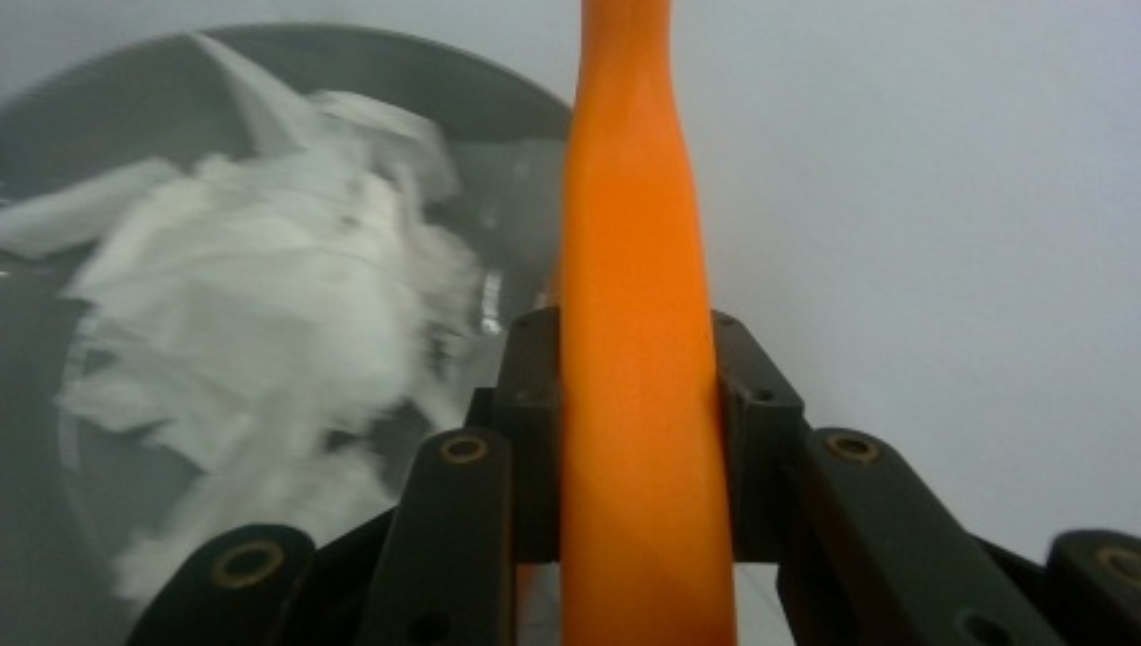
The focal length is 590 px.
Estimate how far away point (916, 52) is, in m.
0.22
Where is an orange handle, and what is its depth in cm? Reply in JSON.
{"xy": [647, 550], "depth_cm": 7.3}
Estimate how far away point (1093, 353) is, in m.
0.17
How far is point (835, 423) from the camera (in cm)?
15.7
